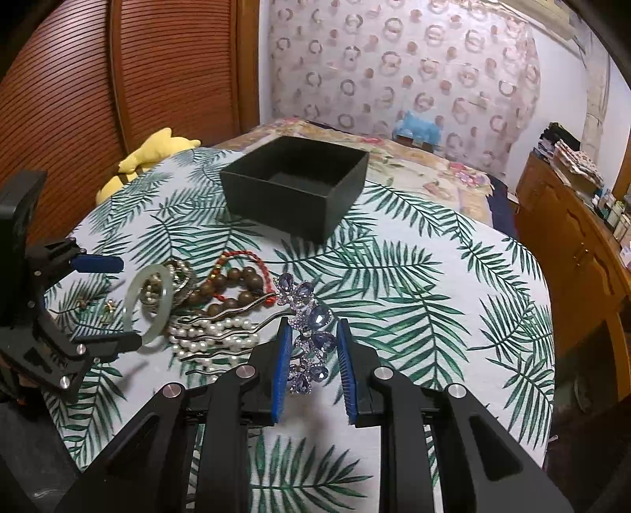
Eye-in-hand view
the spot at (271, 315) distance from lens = 19 cm
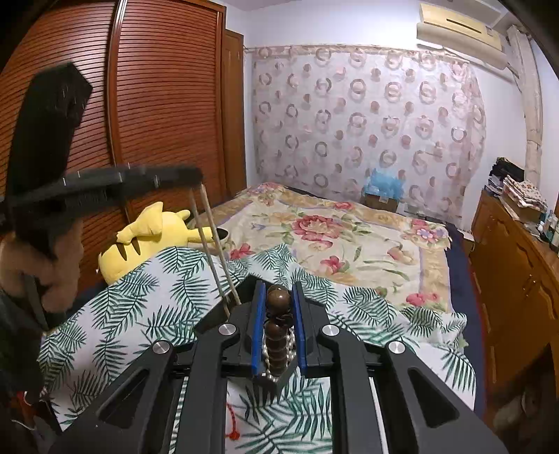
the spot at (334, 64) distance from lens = 145 cm
